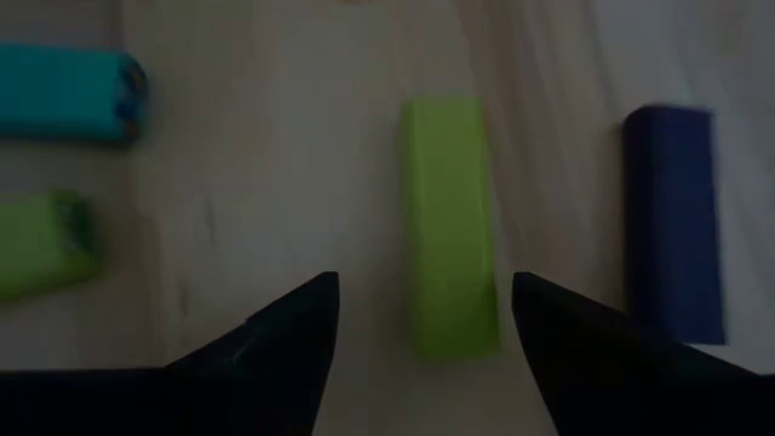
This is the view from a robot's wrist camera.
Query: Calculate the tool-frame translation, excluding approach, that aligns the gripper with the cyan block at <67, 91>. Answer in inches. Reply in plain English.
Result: The sideways and vertical offset from the gripper's axis to the cyan block at <67, 91> is 4.0 in to the left and 2.0 in up.
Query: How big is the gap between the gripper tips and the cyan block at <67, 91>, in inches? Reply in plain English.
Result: Straight-line range from the fingertips to the cyan block at <67, 91>: 4.6 in.
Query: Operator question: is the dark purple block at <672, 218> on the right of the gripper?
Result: yes
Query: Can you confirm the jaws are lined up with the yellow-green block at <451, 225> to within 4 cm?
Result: yes
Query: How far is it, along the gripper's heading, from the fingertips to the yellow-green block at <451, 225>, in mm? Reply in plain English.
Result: Measured along the approach axis, the fingertips are short of the yellow-green block at <451, 225> by 6 mm.
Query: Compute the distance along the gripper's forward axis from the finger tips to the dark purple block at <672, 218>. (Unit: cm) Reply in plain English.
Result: The gripper's remaining advance to be level with the dark purple block at <672, 218> is 1.8 cm.
